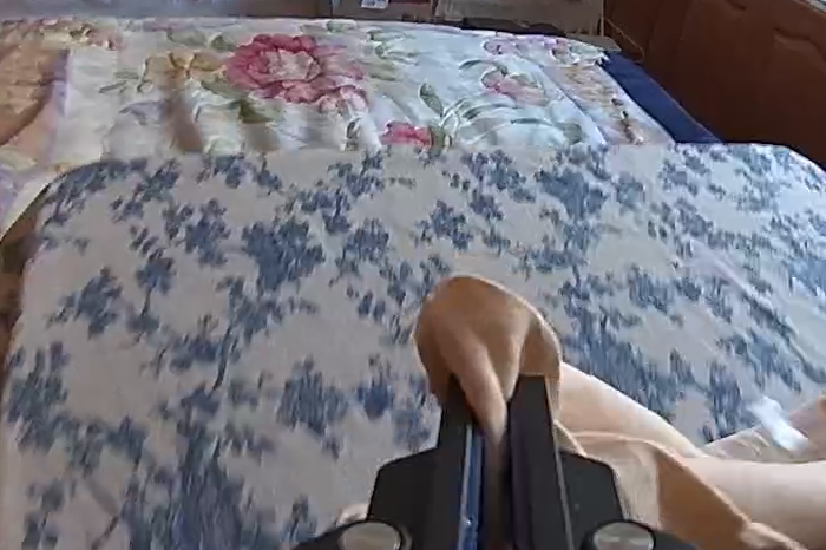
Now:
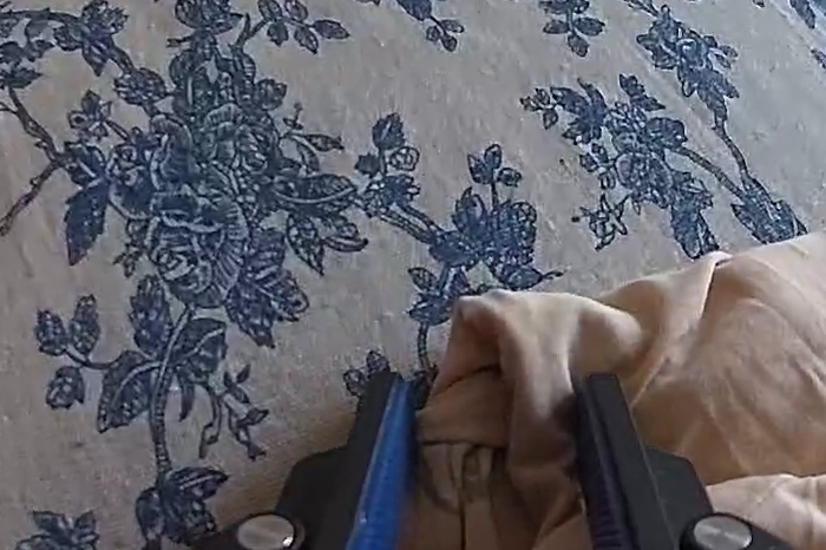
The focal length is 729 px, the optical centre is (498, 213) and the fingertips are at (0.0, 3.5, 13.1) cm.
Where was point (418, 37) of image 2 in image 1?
[316, 451]
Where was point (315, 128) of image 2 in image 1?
[261, 506]
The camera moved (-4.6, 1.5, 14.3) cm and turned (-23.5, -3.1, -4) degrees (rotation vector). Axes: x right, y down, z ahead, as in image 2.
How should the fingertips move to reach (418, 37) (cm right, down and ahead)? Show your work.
Same point in image 1: (316, 451)
Lens distortion: too large to triangulate
Depth ≈ 18.6 cm
Right of the camera = (x - centre x) · depth / focal length = (418 - 498) · 18.6 / 729 = -2.0 cm
Down from the camera = (y - centre y) · depth / focal length = (37 - 213) · 18.6 / 729 = -4.5 cm
From the fingertips = (right, down, depth) - fingertips = (-2.0, -4.5, 18.6) - (0.0, 3.5, 13.1) = (-2.0, -8.0, 5.5) cm
If I closed now, would that point be between the fingertips? no
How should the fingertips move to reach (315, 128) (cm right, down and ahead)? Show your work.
Same point in image 1: (261, 506)
Lens distortion: too large to triangulate
Depth ≈ 16.3 cm
Right of the camera = (x - centre x) · depth / focal length = (315 - 498) · 16.3 / 729 = -4.1 cm
Down from the camera = (y - centre y) · depth / focal length = (128 - 213) · 16.3 / 729 = -1.9 cm
From the fingertips = (right, down, depth) - fingertips = (-4.1, -1.9, 16.3) - (0.0, 3.5, 13.1) = (-4.1, -5.4, 3.2) cm
If I closed now, would that point be between the fingertips? no
